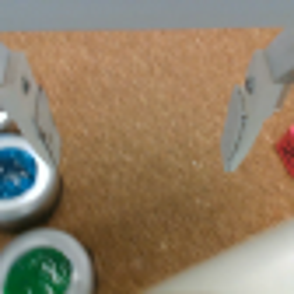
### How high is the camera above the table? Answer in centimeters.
29.4

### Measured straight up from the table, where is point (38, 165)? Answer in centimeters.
4.0

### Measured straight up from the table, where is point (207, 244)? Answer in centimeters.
0.0

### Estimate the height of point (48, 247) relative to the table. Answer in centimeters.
4.0

